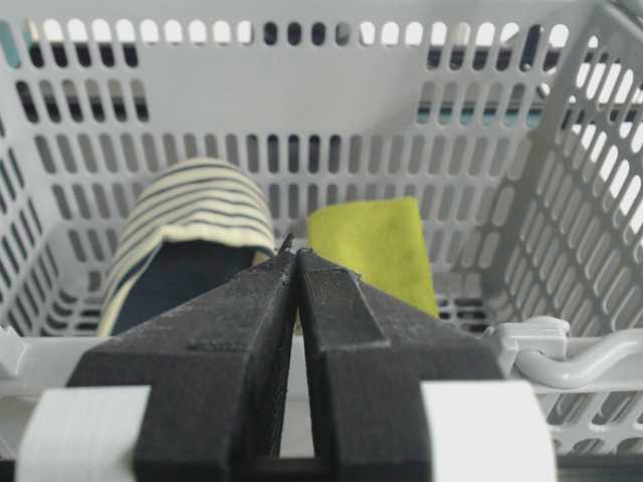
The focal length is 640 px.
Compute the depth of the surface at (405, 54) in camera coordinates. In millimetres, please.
390 mm
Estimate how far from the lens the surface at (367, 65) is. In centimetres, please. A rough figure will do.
39 cm
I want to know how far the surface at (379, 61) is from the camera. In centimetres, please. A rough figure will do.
39 cm
